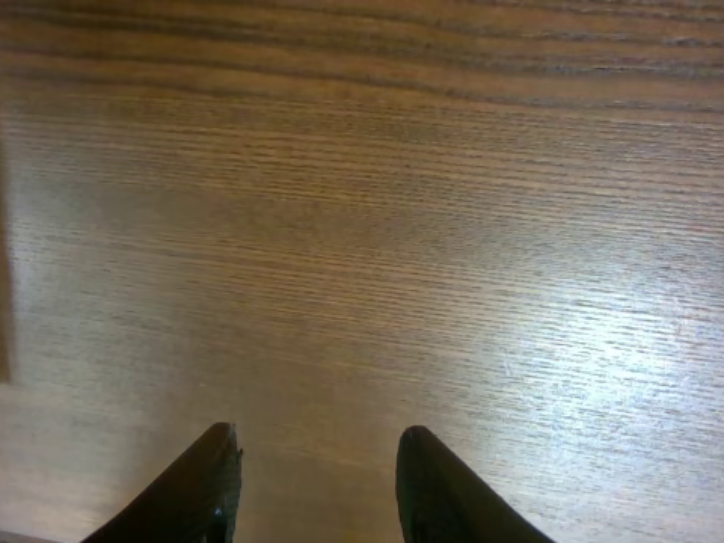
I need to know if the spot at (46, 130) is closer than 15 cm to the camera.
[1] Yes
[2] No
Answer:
2
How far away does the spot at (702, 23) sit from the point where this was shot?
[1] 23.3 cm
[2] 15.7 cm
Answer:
2
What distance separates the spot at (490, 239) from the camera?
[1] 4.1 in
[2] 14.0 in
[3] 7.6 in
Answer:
3
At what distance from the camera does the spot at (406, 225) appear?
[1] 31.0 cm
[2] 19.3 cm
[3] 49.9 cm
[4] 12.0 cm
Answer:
2
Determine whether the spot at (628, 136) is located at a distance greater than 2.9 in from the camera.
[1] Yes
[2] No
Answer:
1
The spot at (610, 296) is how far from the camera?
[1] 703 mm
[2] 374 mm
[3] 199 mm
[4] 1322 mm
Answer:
3
